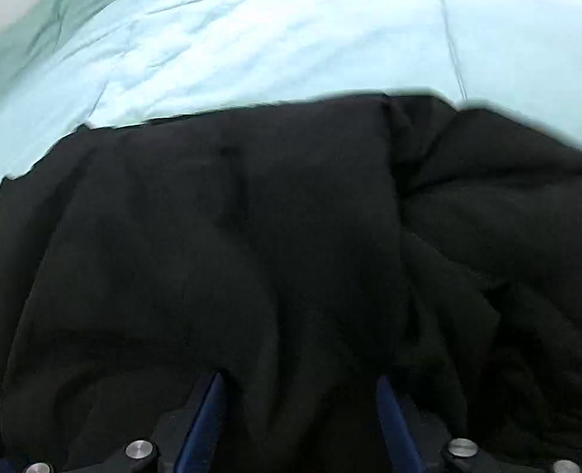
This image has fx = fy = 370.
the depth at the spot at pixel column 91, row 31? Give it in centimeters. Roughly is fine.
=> approx. 38 centimeters
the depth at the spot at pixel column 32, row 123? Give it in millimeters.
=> approx. 319 millimeters
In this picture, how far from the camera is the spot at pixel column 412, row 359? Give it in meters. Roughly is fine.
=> approx. 0.11 meters
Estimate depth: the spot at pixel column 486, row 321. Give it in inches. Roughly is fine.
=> approx. 4 inches
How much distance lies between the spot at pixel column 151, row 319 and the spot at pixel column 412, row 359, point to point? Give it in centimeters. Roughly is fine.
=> approx. 10 centimeters
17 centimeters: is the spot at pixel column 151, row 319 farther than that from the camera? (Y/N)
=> N
